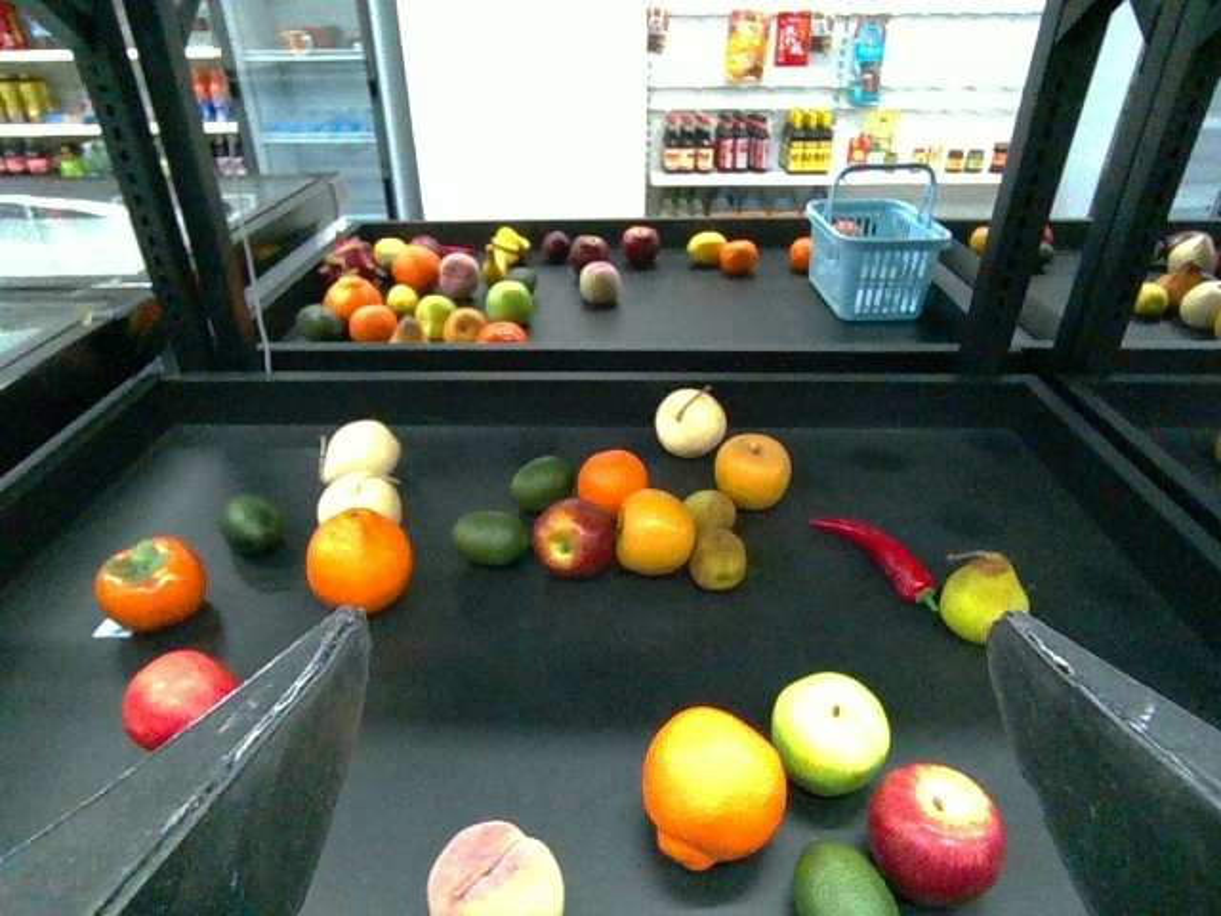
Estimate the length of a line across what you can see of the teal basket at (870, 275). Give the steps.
Real span ≈ 24.8 cm
Edge pixels: (814, 244), (951, 240)
Apparent span = √((951 - 814)² + (244 - 240)²) = 137 px
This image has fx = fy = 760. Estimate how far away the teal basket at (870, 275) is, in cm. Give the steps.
Distance from the camera = focal length × real span / apparent span = 760 × 24.8 / 137 = 137.6 cm
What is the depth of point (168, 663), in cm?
56.2
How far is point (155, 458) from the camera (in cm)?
95.3
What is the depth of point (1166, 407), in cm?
106.2
